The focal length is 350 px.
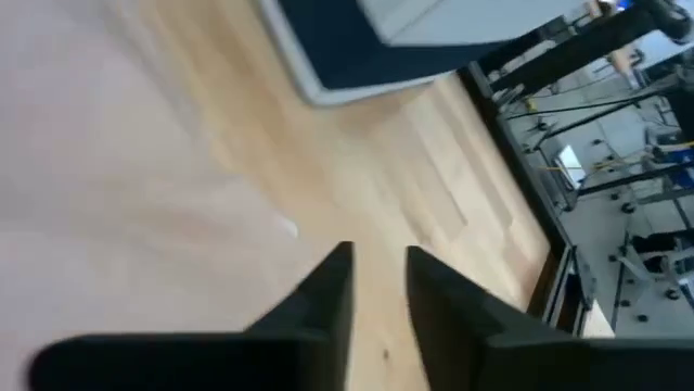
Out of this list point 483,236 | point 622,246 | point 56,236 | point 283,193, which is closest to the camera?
point 56,236

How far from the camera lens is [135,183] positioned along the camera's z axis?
0.586 feet

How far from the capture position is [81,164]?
0.545ft

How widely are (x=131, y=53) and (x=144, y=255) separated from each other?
11.3 cm

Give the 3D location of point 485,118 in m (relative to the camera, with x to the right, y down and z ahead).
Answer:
(0.171, -0.097, 0.434)

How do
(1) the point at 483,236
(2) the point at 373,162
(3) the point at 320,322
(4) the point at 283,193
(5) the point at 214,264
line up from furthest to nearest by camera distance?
1. (1) the point at 483,236
2. (2) the point at 373,162
3. (4) the point at 283,193
4. (5) the point at 214,264
5. (3) the point at 320,322

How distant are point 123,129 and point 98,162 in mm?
22

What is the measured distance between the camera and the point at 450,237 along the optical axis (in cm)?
33.3

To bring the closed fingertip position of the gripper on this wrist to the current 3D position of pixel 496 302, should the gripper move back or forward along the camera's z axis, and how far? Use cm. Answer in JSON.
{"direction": "back", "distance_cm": 3.9}

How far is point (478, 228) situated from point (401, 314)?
0.493 ft

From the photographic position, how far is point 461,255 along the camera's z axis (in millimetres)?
337

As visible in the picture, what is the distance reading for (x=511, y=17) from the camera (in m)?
0.24

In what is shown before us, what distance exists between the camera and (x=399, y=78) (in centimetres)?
29.7

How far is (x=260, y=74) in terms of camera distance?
0.808ft

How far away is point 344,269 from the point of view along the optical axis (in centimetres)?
8.4

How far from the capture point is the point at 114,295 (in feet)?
0.53

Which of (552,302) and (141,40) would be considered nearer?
(141,40)

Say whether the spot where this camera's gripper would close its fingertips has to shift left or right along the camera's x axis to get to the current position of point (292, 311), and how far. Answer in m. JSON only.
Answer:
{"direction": "left", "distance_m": 0.021}

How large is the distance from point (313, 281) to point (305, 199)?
16.7cm

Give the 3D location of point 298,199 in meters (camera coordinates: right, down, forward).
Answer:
(-0.033, 0.001, 0.238)

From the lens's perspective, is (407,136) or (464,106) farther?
(464,106)

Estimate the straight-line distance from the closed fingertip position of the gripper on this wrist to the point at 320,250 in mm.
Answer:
133

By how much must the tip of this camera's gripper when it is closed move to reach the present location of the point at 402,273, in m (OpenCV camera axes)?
(0.034, 0.042, 0.172)

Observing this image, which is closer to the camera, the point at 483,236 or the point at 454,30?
the point at 454,30

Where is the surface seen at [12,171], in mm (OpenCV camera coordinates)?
(-144, -11, 150)

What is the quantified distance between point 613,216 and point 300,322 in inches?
138.25

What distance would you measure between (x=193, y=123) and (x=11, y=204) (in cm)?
9.1
